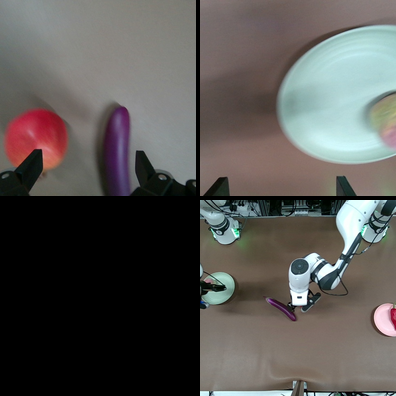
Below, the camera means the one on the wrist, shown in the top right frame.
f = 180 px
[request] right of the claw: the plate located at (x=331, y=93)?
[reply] Yep.
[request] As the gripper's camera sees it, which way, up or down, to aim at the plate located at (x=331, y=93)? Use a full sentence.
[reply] Pointing the TCP at the plate located at (x=331, y=93) means moving it in the image up.
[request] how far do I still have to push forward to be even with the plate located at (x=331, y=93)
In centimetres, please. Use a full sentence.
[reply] Looking down the gripper's axis, the fingertips are behind the plate located at (x=331, y=93) by 9.9 cm.
